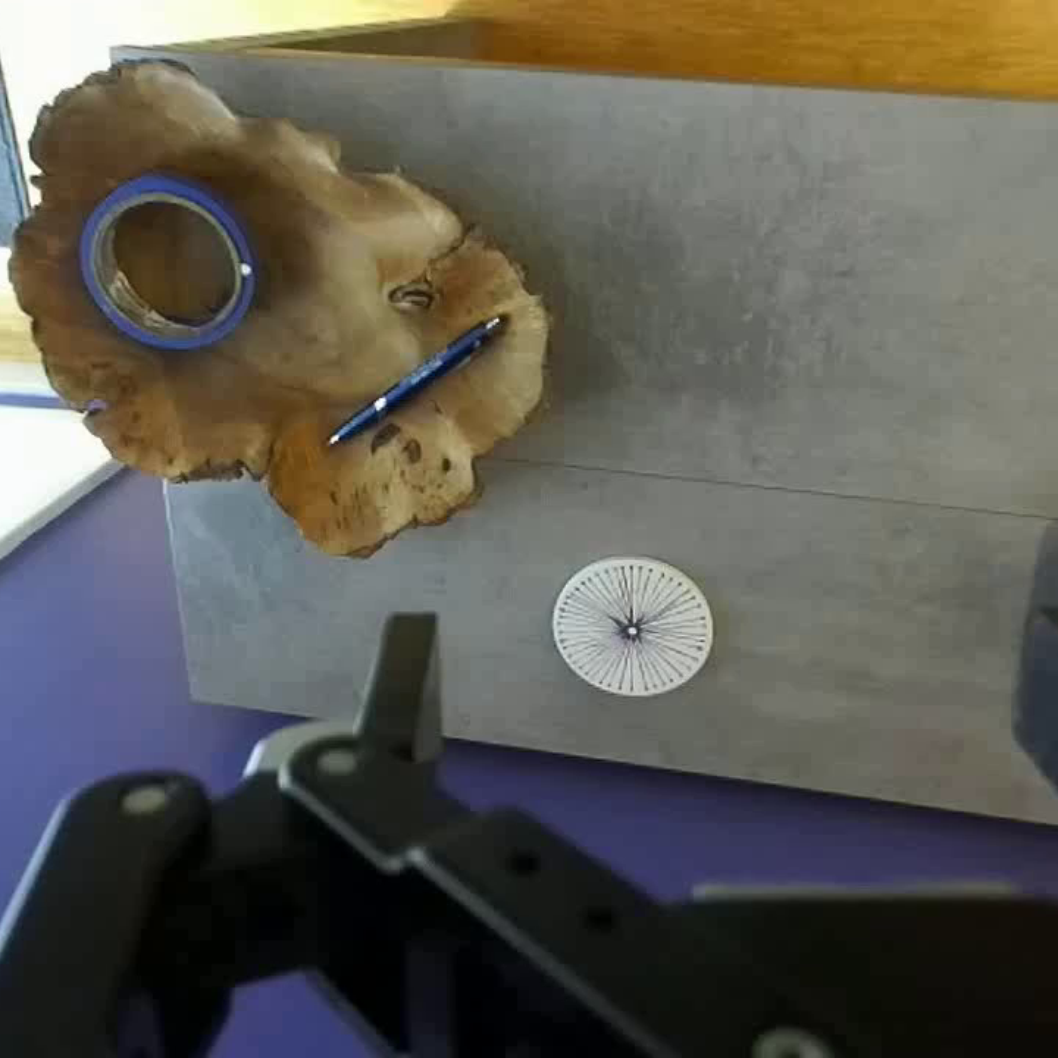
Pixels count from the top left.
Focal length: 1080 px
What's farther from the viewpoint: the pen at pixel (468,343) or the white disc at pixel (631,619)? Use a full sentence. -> Comparing the white disc at pixel (631,619) and the pen at pixel (468,343), the more distant object is the white disc.
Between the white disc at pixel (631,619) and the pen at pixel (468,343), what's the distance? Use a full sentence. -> From the white disc at pixel (631,619) to the pen at pixel (468,343) it is 21.5 centimetres.
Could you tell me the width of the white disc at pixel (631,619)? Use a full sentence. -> The true width of the white disc at pixel (631,619) is 10.5 centimetres.
